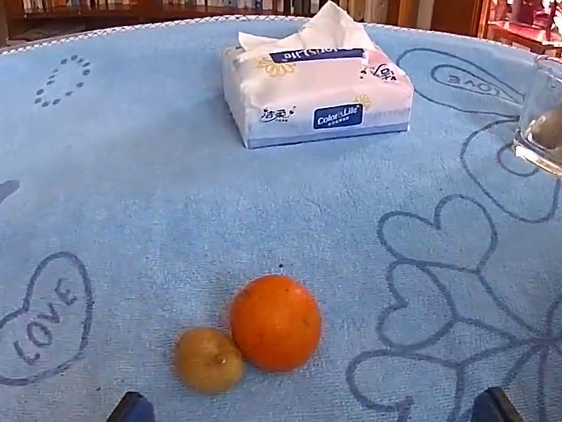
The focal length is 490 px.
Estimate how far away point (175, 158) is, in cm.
31.2
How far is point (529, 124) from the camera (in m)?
0.335
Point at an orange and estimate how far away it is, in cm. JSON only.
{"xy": [276, 320], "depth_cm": 19.0}
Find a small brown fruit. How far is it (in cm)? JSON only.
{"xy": [205, 356], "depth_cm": 18.5}
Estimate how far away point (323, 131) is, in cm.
33.2
